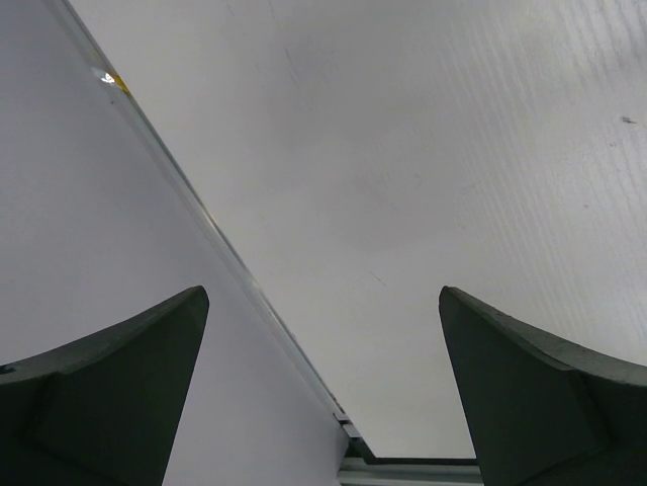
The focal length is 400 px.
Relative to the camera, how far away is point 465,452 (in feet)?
1.24

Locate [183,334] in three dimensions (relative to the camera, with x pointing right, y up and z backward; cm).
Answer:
(-4.4, -2.7, -12.5)

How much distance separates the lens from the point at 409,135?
0.808ft

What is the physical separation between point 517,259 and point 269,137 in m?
0.19

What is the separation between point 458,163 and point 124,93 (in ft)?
0.92

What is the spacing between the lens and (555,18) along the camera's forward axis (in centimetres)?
19.0

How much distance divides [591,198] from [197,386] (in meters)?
0.34

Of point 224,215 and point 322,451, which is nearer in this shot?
point 224,215

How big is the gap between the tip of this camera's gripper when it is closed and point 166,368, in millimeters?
59

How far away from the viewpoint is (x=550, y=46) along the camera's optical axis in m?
0.20

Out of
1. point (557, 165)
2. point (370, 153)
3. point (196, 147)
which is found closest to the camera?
point (557, 165)

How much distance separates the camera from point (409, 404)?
0.38 meters

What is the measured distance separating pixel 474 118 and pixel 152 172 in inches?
11.48

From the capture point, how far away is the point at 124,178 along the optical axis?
355 millimetres

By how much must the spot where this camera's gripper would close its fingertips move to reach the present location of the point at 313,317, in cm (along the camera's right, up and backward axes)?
(-0.4, -4.6, -21.4)

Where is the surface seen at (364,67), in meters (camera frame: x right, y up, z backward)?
(0.027, 0.110, -0.236)

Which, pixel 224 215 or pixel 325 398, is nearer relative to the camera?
pixel 224 215

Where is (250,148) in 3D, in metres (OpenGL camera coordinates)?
(-0.052, 0.076, -0.296)

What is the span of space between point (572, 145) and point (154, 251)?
1.097 feet

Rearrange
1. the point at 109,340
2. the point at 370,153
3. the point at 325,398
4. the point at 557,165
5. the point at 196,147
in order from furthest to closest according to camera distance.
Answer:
the point at 325,398 → the point at 196,147 → the point at 370,153 → the point at 557,165 → the point at 109,340

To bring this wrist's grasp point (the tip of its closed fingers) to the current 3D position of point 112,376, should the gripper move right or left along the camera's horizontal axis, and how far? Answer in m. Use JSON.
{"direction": "left", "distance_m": 0.043}

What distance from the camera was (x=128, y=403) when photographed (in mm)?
92

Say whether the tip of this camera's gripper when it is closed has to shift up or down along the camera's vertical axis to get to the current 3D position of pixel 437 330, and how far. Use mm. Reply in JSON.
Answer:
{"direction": "down", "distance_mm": 49}

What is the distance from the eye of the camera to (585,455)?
64mm

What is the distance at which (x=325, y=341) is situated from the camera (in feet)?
1.23

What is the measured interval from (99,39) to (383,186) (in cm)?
24.4
